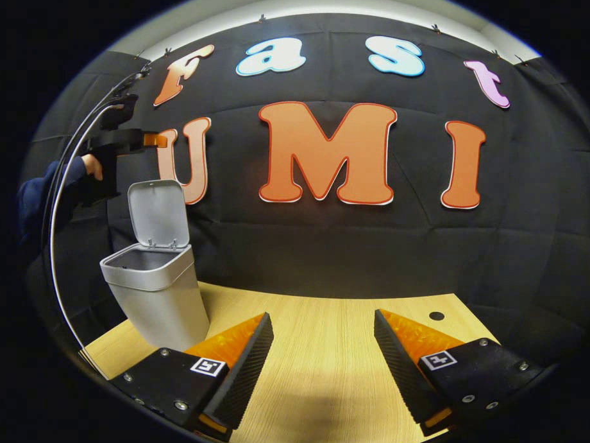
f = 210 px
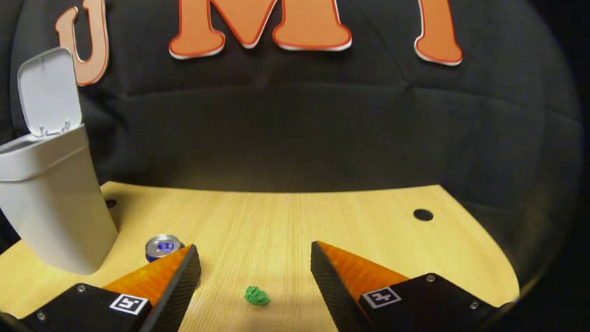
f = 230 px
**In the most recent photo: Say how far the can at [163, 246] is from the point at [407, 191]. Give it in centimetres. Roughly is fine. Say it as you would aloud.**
Fifty-nine centimetres.

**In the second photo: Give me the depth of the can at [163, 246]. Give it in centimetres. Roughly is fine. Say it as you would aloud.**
Twenty-four centimetres.

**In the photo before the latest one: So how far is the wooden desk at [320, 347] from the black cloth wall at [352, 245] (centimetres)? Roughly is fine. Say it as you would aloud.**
Thirty-four centimetres.

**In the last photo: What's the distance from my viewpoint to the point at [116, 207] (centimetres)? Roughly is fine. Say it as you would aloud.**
Forty-six centimetres.

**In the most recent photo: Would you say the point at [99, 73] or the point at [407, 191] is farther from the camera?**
The point at [407, 191].

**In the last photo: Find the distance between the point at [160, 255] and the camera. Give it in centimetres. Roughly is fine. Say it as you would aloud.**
Twenty-two centimetres.

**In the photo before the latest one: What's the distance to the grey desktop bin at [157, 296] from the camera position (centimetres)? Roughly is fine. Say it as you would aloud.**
Thirty-two centimetres.

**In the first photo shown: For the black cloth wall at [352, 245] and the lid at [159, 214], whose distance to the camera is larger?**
The black cloth wall.

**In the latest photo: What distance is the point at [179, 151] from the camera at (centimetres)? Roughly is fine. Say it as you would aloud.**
Fifty centimetres.

